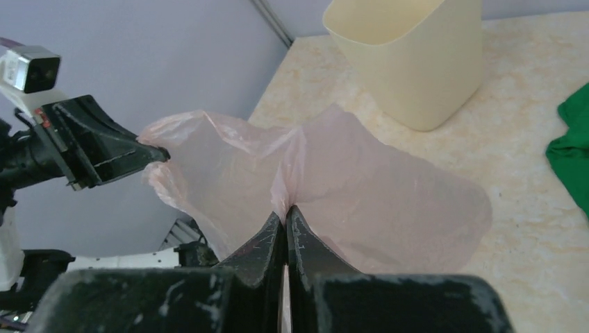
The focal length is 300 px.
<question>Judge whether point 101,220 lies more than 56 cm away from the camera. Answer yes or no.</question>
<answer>Yes.</answer>
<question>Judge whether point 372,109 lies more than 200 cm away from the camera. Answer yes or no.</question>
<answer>No.</answer>
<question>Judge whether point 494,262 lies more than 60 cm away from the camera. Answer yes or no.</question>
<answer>No.</answer>
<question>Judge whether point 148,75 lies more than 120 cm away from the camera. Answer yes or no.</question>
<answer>No.</answer>
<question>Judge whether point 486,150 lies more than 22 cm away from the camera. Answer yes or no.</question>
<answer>Yes.</answer>
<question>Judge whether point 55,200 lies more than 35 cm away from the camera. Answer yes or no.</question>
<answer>Yes.</answer>
